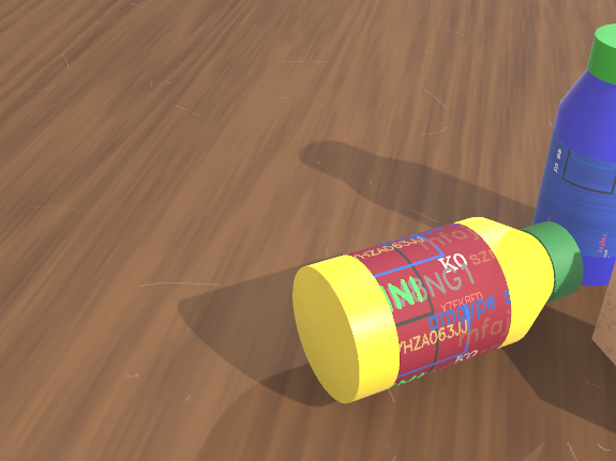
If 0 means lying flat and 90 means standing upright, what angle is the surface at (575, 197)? 90 degrees.
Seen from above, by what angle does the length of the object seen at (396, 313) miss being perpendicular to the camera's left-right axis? 62 degrees.
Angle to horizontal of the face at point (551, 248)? 28 degrees.
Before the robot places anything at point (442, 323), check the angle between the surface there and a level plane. 64 degrees.
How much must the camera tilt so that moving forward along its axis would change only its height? 55 degrees.
